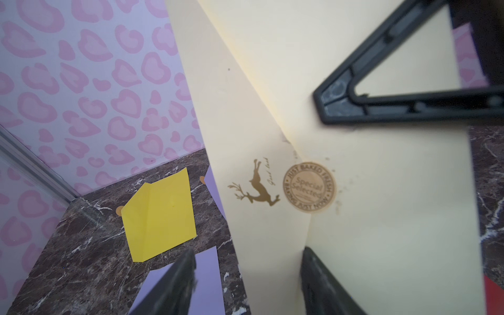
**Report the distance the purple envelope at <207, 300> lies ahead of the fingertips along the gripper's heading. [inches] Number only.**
3.5

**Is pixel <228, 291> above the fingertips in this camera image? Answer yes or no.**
no

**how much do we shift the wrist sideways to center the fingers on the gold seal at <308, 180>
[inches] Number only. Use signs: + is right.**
1.1

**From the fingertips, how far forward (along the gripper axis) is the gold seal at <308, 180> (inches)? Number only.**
0.2

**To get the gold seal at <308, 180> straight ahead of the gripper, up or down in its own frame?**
up

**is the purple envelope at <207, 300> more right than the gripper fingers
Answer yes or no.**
no

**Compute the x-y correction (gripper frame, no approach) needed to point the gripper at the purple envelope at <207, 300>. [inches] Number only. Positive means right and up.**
(-2.4, -8.9)

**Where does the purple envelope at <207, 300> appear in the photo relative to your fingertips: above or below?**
below

